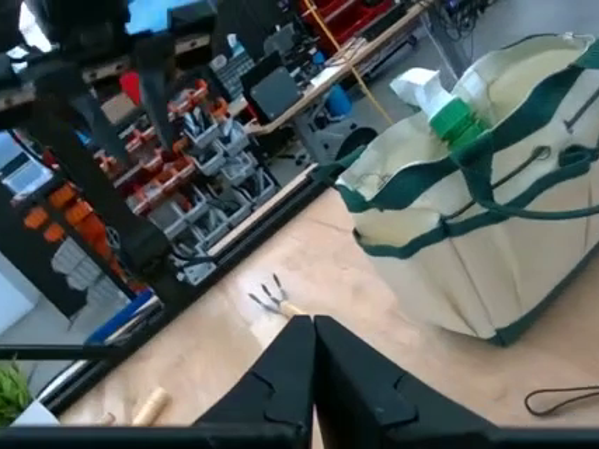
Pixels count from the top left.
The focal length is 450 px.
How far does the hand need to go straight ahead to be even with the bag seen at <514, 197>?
Around 16.7 cm to go.
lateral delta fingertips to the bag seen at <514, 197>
Around 13.9 cm to the right.
